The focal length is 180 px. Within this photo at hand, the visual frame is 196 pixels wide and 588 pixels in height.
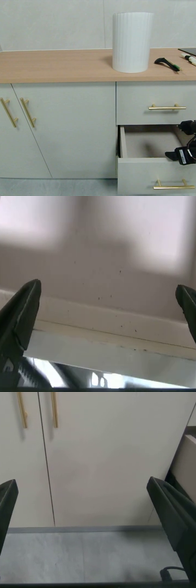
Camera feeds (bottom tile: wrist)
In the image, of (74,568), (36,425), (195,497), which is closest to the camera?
(36,425)

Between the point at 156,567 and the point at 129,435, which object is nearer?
the point at 129,435

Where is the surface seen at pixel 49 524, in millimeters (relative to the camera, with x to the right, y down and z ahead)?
(-203, 145, 721)

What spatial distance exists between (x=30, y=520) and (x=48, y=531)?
15.7 cm

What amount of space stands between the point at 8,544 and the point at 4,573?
0.129 metres

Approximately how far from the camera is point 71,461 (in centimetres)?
54.9

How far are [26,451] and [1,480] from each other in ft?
0.483

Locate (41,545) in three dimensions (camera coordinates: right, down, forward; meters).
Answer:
(-0.258, 0.252, 0.777)

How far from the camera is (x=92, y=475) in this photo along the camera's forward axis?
1.954ft

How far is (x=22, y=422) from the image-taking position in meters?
0.443

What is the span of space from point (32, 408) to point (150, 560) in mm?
737

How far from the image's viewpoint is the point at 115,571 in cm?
74.0

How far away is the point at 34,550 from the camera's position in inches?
29.77

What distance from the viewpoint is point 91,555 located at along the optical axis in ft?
2.550

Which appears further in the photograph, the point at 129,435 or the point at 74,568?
the point at 74,568

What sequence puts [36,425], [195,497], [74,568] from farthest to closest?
[74,568]
[195,497]
[36,425]

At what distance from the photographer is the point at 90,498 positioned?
665 mm

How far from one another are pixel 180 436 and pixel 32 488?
1.602 feet

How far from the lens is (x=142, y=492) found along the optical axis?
0.683 m

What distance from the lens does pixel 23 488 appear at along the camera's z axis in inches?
22.94

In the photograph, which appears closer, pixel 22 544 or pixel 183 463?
pixel 183 463

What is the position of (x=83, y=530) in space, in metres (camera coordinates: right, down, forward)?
(-0.072, 0.195, 0.852)

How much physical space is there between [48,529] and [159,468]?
54.0cm
